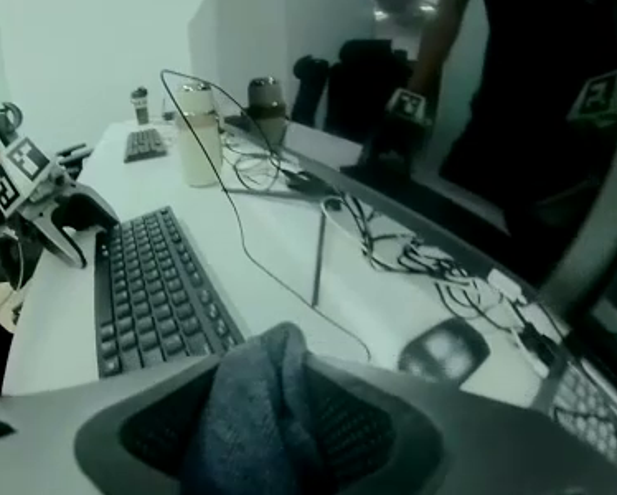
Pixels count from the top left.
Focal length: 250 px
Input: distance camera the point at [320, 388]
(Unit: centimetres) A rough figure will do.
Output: 8
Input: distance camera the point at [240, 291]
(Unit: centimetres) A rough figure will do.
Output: 27
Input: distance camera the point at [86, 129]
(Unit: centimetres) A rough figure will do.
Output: 147
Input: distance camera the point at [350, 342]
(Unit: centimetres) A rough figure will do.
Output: 24
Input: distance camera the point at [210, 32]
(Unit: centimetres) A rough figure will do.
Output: 49
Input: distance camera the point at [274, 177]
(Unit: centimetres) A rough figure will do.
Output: 55
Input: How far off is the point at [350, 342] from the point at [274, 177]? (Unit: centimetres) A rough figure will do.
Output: 42
